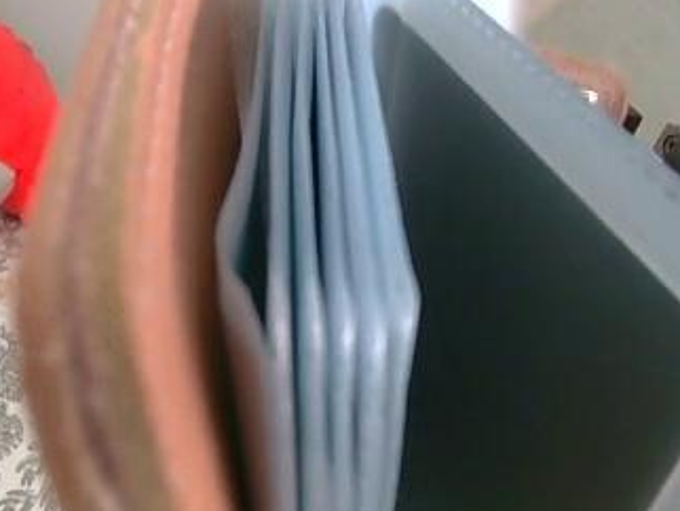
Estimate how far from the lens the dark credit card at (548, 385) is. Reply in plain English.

The dark credit card at (548, 385) lies at roughly 7.4 centimetres from the camera.

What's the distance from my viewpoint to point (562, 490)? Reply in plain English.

Relative to the camera, point (562, 490) sits at a depth of 7.5 centimetres.

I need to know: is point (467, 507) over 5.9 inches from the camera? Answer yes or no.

no

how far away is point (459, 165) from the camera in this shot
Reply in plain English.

Point (459, 165) lies at roughly 7.5 centimetres from the camera.

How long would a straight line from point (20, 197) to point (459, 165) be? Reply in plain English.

The distance separating point (20, 197) and point (459, 165) is roughly 50.6 centimetres.

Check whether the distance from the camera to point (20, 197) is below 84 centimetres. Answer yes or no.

yes

